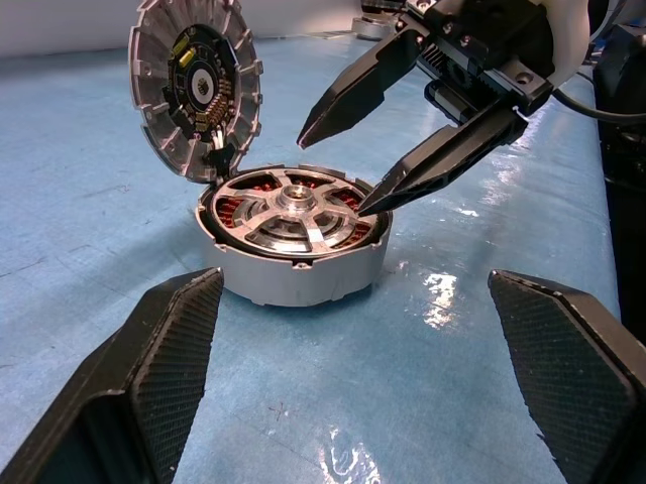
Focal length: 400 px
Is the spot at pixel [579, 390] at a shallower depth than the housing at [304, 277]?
Yes

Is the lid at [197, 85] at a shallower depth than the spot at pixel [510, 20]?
No

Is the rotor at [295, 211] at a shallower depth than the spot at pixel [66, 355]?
No

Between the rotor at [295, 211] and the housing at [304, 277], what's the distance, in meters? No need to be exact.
About 0.04 m

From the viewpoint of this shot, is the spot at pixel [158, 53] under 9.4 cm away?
No

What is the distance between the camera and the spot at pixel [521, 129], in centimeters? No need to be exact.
About 17 cm

